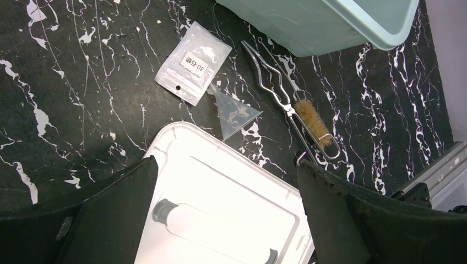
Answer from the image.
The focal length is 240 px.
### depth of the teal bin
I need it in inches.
10.5 inches

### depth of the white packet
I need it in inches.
11.4 inches

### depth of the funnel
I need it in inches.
12.7 inches

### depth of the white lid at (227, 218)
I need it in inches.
12.8 inches

